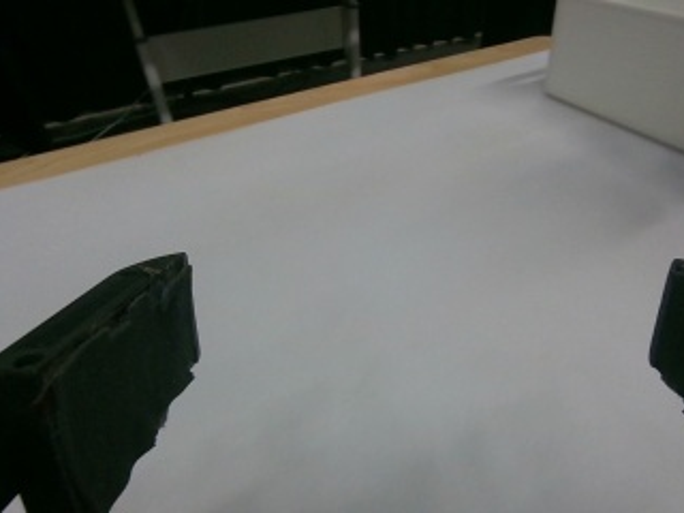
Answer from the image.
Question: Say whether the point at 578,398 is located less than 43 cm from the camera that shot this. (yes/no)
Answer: Yes.

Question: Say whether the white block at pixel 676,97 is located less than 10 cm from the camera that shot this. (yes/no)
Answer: No.

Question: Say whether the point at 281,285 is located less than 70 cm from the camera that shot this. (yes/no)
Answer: Yes.

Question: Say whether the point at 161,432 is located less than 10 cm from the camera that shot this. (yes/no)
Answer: No.

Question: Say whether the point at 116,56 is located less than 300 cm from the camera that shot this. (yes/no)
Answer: Yes.

